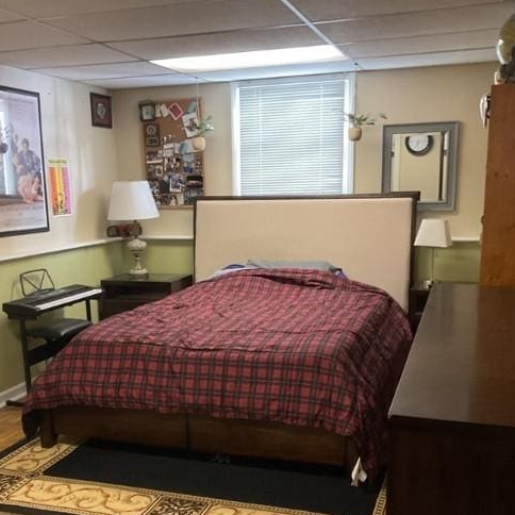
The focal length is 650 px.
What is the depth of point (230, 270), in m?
4.91
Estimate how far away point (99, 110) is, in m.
5.32
